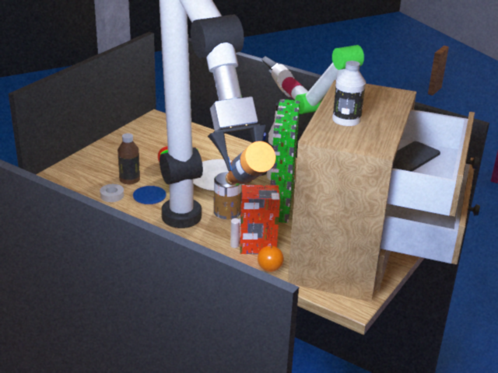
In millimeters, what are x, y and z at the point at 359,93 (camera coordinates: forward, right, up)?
(1713, 241, 202)

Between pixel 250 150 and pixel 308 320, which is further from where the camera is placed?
pixel 308 320

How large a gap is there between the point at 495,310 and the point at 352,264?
1484 millimetres

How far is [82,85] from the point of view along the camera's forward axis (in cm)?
229.5

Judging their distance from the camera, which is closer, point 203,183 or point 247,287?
point 247,287

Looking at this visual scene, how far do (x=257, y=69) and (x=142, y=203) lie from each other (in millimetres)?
603

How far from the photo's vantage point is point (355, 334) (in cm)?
270.0

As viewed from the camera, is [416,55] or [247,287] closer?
[247,287]

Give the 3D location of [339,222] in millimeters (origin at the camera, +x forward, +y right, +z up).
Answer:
(1736, 200, -80)

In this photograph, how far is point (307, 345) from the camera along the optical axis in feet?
9.326

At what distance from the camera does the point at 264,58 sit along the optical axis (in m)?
2.357

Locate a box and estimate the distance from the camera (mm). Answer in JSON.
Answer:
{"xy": [285, 154], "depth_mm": 1975}

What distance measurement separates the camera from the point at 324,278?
1.827 meters

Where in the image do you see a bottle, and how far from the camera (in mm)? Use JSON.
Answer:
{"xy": [349, 95], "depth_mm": 1710}

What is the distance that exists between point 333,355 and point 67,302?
1.364 m

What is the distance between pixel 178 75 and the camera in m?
1.863

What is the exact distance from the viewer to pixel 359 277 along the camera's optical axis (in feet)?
5.883

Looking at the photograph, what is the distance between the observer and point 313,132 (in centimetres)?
171.5

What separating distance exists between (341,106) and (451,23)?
412.0 centimetres
